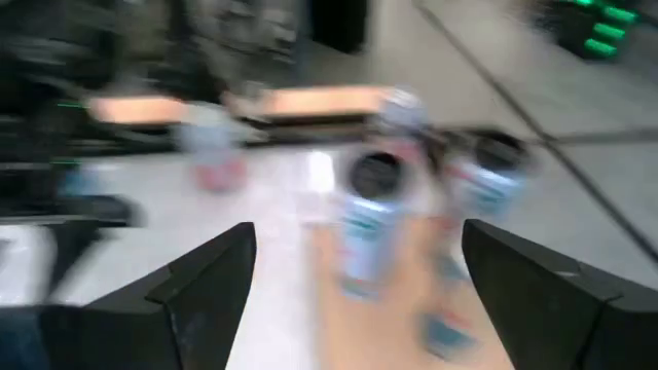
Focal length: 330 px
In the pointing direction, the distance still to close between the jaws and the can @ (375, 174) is 5 inches.
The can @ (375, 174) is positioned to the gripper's right.
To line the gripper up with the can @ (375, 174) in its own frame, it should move 1 inch to the right and 1 inch down.
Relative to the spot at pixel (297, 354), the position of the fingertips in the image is higher.
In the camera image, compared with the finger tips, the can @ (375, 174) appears higher.
